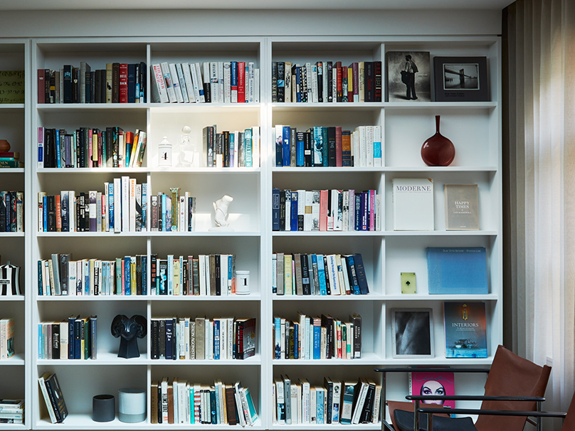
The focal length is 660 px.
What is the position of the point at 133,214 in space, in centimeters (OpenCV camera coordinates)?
(-100, -1, 420)

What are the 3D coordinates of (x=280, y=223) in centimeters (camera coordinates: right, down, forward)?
(-5, 5, 434)

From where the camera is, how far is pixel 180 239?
4518 mm

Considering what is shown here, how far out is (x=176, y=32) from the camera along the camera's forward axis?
4187mm

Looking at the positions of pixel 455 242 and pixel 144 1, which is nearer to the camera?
pixel 144 1

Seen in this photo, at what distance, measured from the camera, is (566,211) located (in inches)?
151

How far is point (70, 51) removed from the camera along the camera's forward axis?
430cm

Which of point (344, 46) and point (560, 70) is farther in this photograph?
point (344, 46)

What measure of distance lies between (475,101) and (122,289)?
2.61m

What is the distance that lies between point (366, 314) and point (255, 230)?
39.3 inches

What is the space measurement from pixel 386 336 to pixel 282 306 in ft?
2.32

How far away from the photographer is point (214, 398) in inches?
167

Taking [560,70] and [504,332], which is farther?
[504,332]

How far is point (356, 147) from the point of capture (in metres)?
4.43

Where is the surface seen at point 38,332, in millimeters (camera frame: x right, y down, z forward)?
(-1610, 762, 4120)

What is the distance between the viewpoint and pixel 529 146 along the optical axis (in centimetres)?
421

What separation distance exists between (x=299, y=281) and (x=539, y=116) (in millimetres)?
1716

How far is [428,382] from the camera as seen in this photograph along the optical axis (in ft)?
14.9

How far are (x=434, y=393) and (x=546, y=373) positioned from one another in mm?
1091

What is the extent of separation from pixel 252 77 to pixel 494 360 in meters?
2.23

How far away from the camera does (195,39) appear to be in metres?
4.20
